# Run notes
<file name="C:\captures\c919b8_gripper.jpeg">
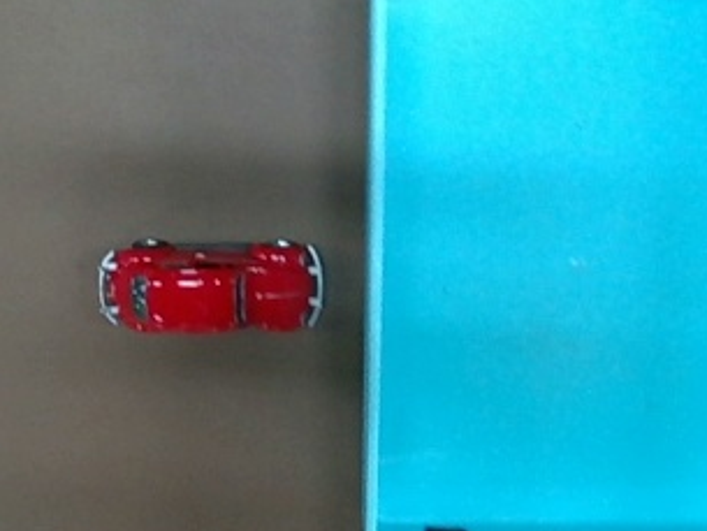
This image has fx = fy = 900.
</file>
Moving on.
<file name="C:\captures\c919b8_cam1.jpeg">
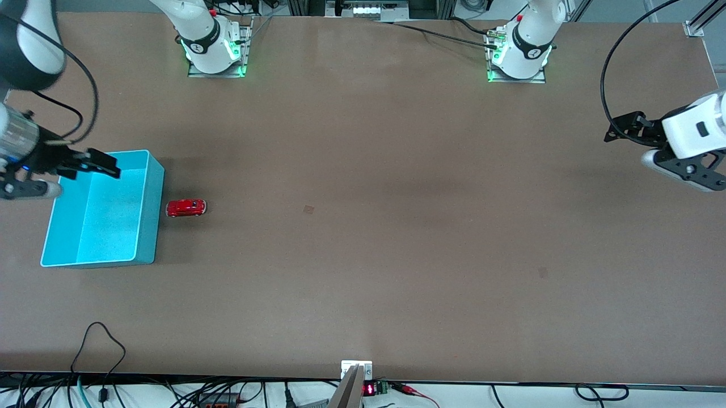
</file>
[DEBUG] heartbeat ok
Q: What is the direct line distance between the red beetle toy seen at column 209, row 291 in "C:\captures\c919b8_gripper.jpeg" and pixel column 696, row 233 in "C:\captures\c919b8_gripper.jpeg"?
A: Around 10.1 in.
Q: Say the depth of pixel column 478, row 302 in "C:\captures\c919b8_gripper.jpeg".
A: Around 19.4 in.
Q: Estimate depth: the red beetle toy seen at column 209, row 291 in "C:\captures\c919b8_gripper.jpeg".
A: Around 17.2 in.
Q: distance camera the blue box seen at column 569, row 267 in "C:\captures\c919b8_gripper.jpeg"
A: Around 19.4 in.
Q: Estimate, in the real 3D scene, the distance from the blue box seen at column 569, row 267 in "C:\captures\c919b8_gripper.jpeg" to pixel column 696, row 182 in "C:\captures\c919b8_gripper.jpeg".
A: Around 3.0 in.
